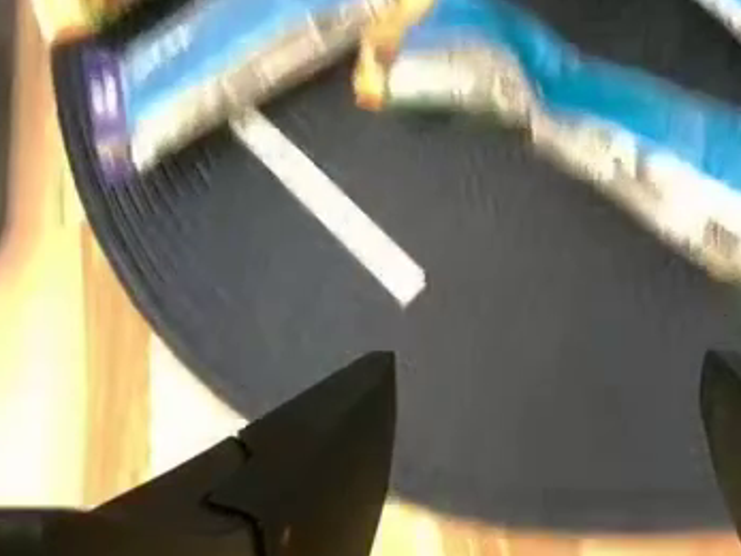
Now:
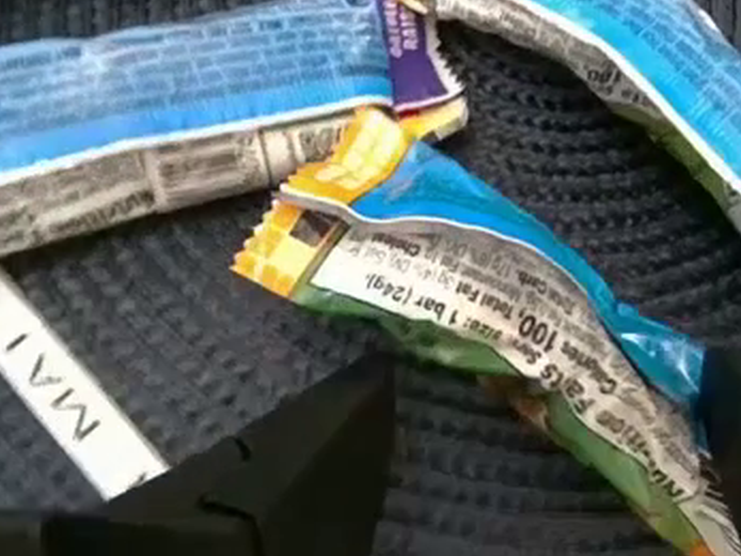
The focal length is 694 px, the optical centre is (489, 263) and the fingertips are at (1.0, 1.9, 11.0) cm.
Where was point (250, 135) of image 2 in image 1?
out of view
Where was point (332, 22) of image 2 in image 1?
out of view
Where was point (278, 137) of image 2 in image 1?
out of view
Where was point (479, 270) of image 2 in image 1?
[473, 61]
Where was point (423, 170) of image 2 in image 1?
[447, 3]
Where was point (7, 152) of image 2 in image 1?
[241, 43]
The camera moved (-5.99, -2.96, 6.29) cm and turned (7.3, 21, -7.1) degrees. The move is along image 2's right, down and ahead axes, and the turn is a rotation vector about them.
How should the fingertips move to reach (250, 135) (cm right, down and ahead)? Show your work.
Same point in image 1: out of view, so can't triangulate
Depth ≈ 11.8 cm
Right of the camera = (x − centre x) × depth / focal length = (250 − 489) × 11.8 / 694 = -4.1 cm
Down from the camera = (y − centre y) × depth / focal length = (135 − 263) × 11.8 / 694 = -2.2 cm
From the fingertips = (right, down, depth) − fingertips = (-4.1, -2.2, 11.8) − (1.0, 1.9, 11.0) = (-5.1, -4.1, 0.8) cm
Between the fingers? no
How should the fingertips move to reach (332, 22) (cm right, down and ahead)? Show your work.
Same point in image 1: out of view, so can't triangulate
Depth ≈ 12.7 cm
Right of the camera = (x − centre x) × depth / focal length = (332 − 489) × 12.7 / 694 = -2.9 cm
Down from the camera = (y − centre y) × depth / focal length = (22 − 263) × 12.7 / 694 = -4.4 cm
From the fingertips = (right, down, depth) − fingertips = (-2.9, -4.4, 12.7) − (1.0, 1.9, 11.0) = (-3.9, -6.3, 1.7) cm
Between the fingers? no
